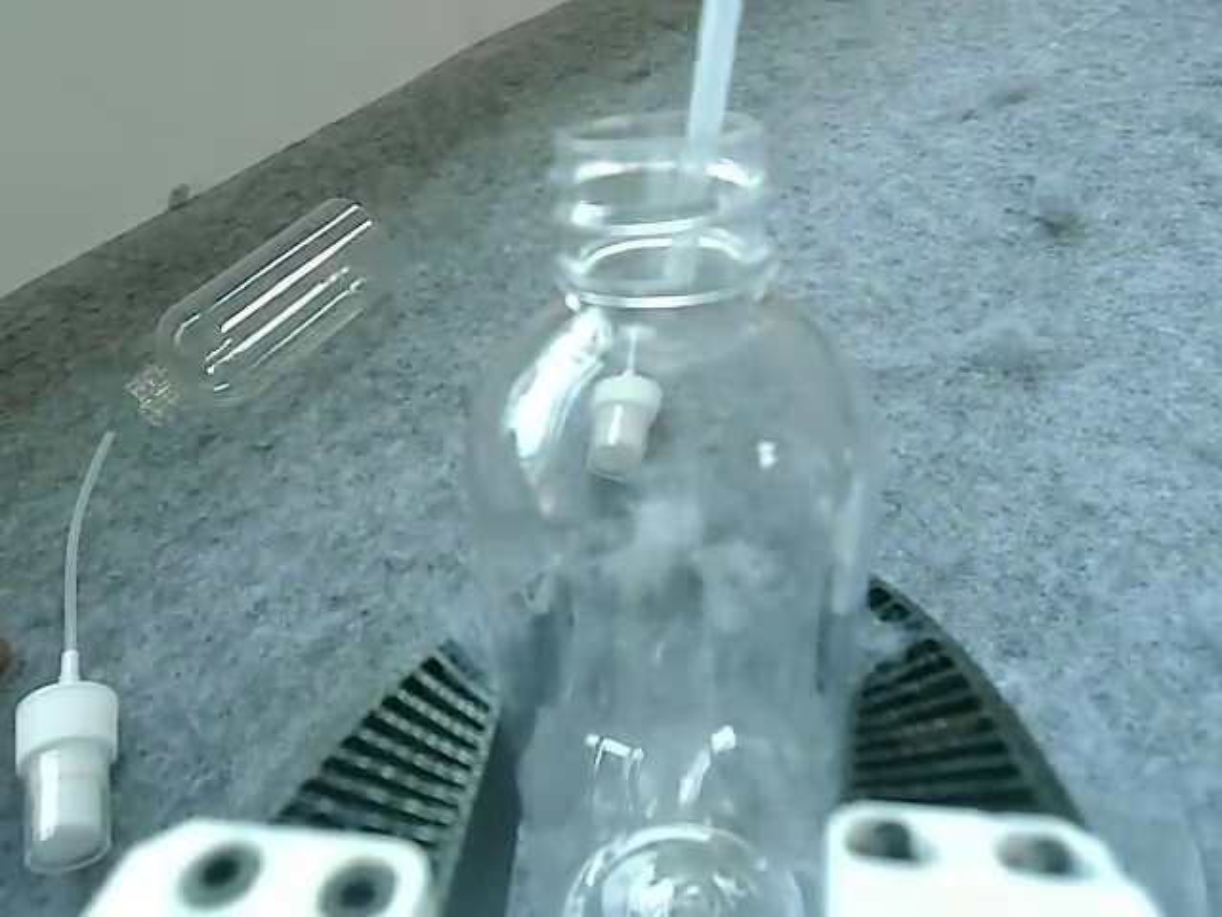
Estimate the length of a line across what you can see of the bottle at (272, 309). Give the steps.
Physical span ≈ 13.2 cm
Endpoints: (139, 402), (384, 233)
Span in pixels = √((384 − 139)² + (402 − 233)²) = 298 px
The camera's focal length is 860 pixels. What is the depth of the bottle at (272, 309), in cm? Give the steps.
Depth = focal length × physical span / span in pixels = 860 × 13.2 / 298 = 38.1 cm
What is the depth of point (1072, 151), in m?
0.357
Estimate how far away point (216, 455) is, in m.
0.310
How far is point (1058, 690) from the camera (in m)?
0.196
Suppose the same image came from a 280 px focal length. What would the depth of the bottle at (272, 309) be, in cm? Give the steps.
Depth = focal length × physical span / span in pixels = 280 × 13.2 / 298 = 12.4 cm
